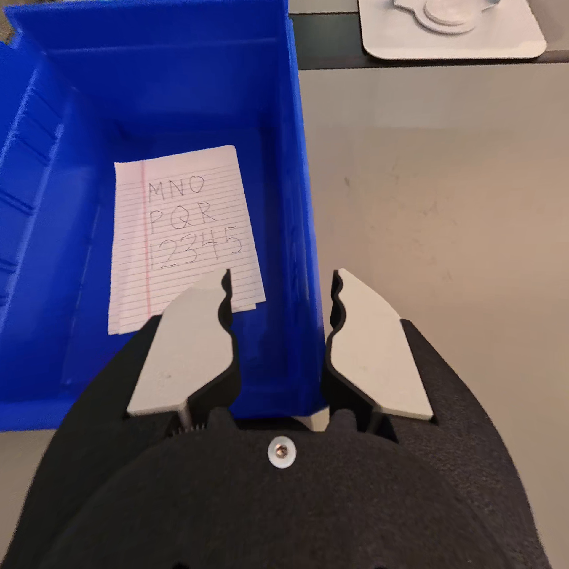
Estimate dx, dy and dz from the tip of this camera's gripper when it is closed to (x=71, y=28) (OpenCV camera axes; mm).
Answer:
(-172, -199, 49)

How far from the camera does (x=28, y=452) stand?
179 millimetres

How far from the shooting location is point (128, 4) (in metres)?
0.185

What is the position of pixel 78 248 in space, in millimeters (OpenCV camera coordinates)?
(-183, -32, 212)

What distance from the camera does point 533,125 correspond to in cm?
26.5

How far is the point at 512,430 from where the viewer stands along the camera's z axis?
0.176 m

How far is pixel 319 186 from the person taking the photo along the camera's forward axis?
9.74 inches

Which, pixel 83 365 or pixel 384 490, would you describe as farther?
pixel 83 365

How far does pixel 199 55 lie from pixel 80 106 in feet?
0.411

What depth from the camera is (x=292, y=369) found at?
162mm

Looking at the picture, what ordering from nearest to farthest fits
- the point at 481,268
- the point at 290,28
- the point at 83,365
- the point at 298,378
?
the point at 298,378 → the point at 290,28 → the point at 83,365 → the point at 481,268

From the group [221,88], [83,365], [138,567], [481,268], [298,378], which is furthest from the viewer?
[221,88]

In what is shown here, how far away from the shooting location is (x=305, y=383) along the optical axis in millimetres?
123

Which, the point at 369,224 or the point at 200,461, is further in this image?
the point at 369,224

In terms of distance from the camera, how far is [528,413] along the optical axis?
0.588ft

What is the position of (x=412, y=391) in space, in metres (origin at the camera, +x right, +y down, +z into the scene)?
(0.036, 0.030, 0.066)

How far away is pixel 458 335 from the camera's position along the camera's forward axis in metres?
0.198

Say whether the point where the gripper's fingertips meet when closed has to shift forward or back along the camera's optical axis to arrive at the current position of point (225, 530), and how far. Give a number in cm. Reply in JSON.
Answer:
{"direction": "back", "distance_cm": 10.5}

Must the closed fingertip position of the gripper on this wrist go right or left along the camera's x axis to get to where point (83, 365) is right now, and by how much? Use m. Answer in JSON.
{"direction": "left", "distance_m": 0.163}

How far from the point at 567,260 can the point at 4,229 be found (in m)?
0.447

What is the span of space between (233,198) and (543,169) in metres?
0.321

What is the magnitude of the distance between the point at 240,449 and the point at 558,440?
0.255 meters

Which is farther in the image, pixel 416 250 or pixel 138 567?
pixel 416 250

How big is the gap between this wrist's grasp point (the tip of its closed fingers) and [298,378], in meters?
0.064

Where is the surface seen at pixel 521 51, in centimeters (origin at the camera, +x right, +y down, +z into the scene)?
(29.4, -28.9, 29.6)

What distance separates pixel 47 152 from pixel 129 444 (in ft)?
0.844

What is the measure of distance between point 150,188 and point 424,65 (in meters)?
0.363
